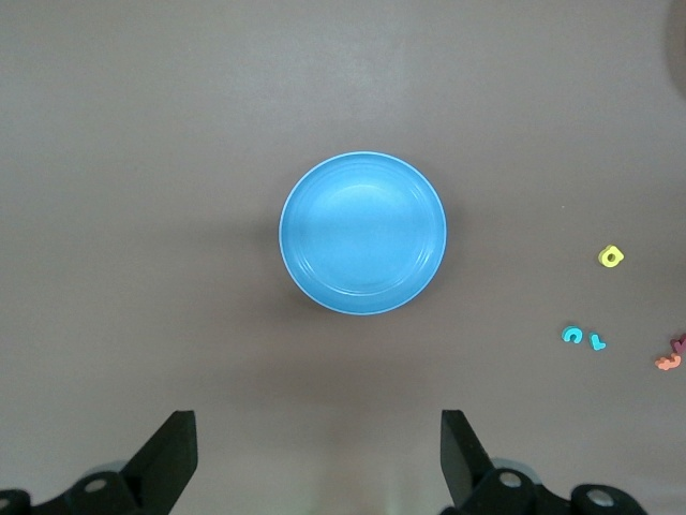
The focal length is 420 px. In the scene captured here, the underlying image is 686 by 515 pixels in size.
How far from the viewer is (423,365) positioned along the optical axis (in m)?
0.569

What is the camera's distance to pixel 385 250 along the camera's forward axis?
1.700ft

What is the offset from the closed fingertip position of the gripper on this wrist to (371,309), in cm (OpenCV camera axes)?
(4.2, -0.3, 35.6)

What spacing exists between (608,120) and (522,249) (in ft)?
0.584

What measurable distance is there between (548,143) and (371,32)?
0.243 m

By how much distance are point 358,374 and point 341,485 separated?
0.191 metres

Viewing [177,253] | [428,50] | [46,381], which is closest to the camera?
[428,50]

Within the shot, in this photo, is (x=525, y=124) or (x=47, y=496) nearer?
(x=525, y=124)

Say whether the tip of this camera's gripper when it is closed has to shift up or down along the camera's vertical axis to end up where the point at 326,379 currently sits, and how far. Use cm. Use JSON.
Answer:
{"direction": "down", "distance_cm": 9.8}

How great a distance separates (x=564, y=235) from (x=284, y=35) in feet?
1.352

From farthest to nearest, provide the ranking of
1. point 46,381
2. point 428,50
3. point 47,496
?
point 47,496 > point 46,381 > point 428,50

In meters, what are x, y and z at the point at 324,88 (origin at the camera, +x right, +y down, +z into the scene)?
(-0.025, -0.197, 0.469)

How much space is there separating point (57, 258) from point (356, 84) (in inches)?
16.64

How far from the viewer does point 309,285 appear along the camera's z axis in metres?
0.514

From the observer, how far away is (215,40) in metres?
0.451

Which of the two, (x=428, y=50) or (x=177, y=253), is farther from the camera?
(x=177, y=253)

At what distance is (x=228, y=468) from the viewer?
0.609 meters

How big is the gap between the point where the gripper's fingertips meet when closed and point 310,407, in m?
0.444

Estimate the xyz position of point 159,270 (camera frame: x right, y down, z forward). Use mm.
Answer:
(-236, 11, 522)

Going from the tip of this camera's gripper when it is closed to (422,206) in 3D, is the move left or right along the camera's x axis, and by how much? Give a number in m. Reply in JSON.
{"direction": "right", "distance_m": 0.102}

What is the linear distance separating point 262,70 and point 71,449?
1.919 feet

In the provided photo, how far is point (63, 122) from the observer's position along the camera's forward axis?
470 mm

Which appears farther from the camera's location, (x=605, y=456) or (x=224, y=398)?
(x=605, y=456)

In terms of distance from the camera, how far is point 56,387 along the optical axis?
56.4cm

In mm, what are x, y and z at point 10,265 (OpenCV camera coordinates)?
(-420, 4, 514)

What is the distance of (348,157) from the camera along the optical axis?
1.544ft

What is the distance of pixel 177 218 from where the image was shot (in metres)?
0.504
